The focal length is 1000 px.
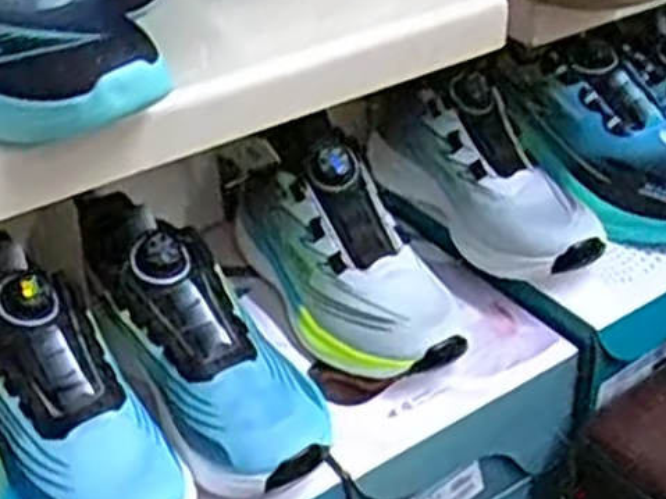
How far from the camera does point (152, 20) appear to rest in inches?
30.97

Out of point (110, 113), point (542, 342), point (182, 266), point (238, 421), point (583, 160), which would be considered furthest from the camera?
point (583, 160)

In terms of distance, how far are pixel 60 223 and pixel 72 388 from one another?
0.639 ft

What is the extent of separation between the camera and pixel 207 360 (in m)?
0.635

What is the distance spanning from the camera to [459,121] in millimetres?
774

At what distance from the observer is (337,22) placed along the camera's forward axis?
2.452ft

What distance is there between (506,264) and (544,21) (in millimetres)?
182

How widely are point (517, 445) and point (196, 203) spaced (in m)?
0.337

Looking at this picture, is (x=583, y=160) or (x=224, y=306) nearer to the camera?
(x=224, y=306)

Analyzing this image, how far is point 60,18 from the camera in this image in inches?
19.69

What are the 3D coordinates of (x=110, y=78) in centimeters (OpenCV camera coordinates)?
(-10.6, -8.1, 47.4)

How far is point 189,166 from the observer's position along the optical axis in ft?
2.818

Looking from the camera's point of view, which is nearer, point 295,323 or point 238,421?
point 238,421

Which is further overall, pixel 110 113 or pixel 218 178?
pixel 218 178

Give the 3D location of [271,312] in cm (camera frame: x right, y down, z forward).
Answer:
(-4.8, 4.9, 78.8)

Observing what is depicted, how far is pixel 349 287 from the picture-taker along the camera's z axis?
0.711 m

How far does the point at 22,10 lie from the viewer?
0.501m

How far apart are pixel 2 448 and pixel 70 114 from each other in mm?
251

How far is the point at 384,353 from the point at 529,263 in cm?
13.7

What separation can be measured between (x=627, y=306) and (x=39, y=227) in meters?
0.467

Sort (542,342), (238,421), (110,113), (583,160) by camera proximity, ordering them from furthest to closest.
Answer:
(583,160)
(542,342)
(238,421)
(110,113)

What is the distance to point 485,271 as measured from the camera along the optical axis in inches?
30.93

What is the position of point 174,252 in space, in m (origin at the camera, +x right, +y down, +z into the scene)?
(-0.106, 0.002, 0.670)
